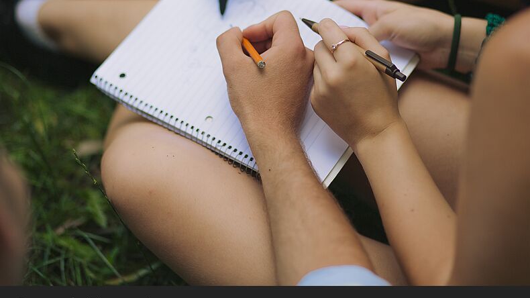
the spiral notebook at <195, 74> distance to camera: 80 centimetres.
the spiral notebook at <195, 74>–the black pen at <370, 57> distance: 18 centimetres.
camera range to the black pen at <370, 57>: 71 centimetres.
